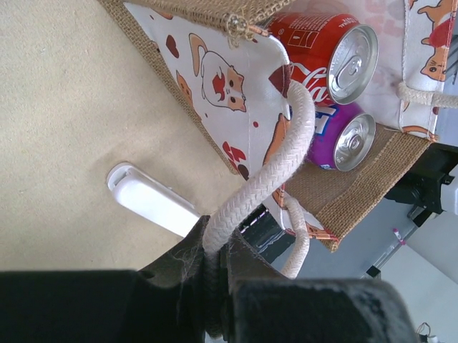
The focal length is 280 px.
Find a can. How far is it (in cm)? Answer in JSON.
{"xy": [331, 49], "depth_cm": 18.0}
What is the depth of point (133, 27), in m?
0.208
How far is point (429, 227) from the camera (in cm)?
243.4
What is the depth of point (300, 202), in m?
0.253
